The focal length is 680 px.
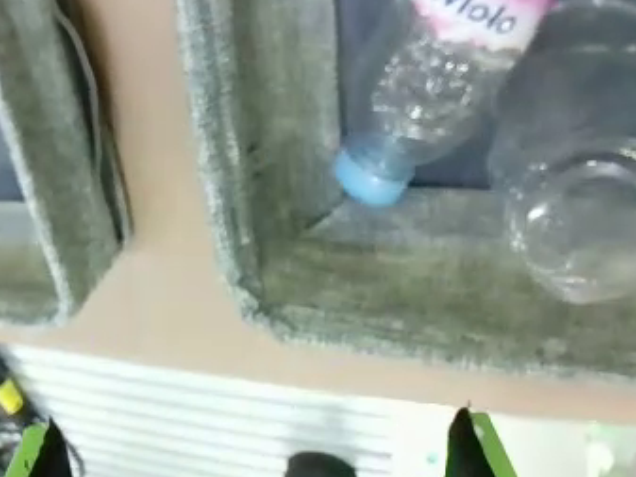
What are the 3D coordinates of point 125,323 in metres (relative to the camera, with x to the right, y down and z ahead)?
(-0.125, 0.056, 0.441)

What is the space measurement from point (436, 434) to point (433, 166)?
0.376 meters

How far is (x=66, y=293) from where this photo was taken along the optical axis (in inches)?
12.73

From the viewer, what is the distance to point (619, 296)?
30.0 centimetres

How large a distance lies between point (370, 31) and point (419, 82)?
0.159ft

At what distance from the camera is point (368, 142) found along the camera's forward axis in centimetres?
28.2

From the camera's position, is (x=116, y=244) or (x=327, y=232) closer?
(x=327, y=232)

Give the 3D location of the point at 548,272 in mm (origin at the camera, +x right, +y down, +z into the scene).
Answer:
(104, 15, 303)

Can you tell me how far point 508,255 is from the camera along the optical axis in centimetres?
32.5

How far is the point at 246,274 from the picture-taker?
0.295 meters

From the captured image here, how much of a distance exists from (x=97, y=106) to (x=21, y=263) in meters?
0.125

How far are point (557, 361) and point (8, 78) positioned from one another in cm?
25.4

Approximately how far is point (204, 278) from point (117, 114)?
111mm

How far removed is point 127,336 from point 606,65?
33.7 centimetres

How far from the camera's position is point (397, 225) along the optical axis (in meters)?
0.334

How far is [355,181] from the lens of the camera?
0.952 ft

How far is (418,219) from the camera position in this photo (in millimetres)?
332

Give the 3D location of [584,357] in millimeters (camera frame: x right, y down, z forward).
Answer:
(111, 48, 272)

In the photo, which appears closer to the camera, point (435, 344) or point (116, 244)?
point (435, 344)

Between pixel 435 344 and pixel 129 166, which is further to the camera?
pixel 129 166

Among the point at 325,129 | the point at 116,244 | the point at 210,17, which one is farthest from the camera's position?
the point at 116,244

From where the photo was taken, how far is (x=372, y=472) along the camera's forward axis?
2.292 feet

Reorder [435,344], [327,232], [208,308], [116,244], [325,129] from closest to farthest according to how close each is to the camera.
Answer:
[435,344] < [325,129] < [327,232] < [116,244] < [208,308]
